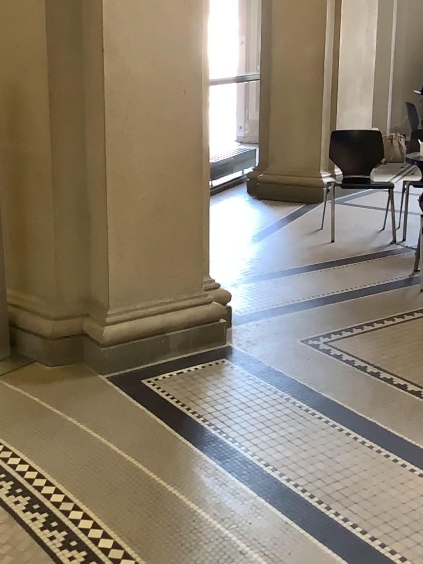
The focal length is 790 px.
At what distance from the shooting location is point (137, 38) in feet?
11.6

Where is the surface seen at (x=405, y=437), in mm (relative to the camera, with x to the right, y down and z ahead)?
(756, 603, 3238)

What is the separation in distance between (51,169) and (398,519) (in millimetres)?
2152

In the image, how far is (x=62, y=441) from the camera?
3.13m

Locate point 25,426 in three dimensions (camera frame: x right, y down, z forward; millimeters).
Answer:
(-753, 582, 3241)

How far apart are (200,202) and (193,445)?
132 centimetres

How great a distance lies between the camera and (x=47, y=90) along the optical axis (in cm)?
365

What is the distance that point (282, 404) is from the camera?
3.50 meters

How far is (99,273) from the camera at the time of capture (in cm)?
377

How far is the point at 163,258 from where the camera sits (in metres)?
3.92

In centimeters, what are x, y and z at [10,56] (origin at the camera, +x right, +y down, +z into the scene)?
(-96, -107, 368)

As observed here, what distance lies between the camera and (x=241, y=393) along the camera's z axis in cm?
359

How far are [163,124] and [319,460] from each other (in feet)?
5.48

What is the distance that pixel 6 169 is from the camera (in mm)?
3862

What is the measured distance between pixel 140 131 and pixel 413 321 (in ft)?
6.21

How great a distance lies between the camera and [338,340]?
422 cm
